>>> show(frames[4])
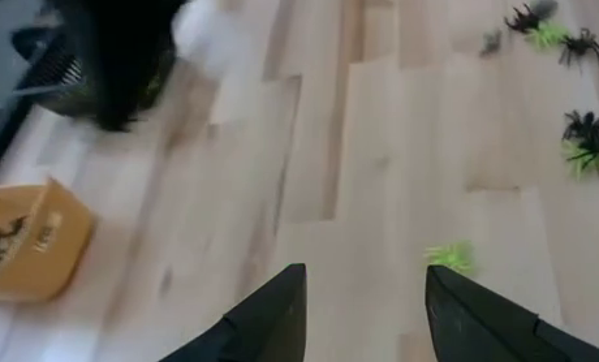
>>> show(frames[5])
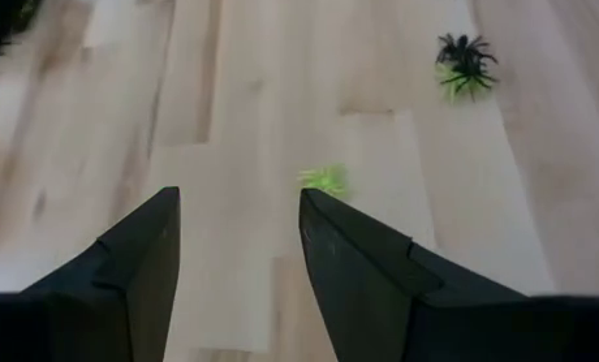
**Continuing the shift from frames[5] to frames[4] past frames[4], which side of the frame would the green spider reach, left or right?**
right

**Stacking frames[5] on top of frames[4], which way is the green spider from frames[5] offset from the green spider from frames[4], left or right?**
left

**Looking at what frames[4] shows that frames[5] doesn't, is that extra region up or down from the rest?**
up

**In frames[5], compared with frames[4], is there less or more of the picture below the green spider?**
more

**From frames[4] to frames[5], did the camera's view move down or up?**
down

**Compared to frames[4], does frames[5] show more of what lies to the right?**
yes

